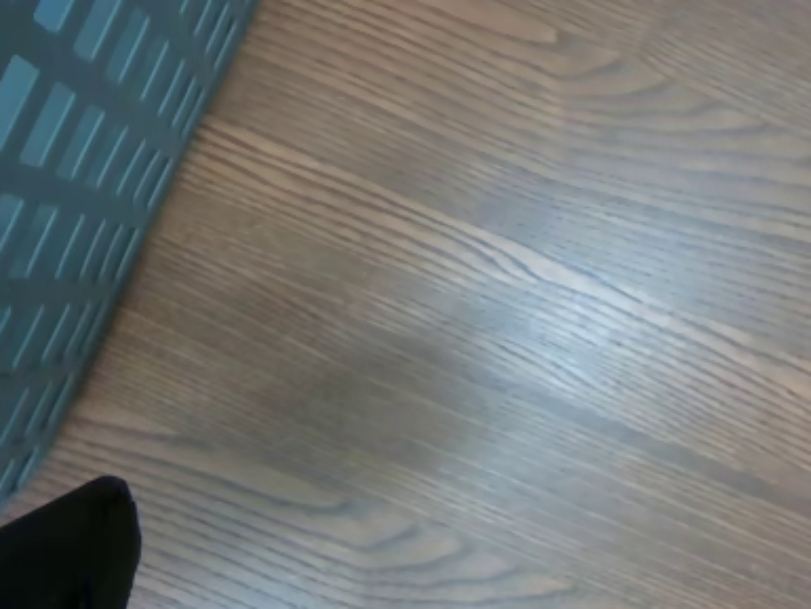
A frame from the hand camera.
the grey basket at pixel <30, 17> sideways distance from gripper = left 4.7 inches
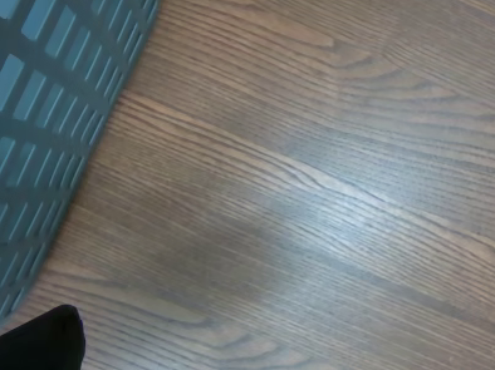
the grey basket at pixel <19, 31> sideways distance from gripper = left 4.7 inches
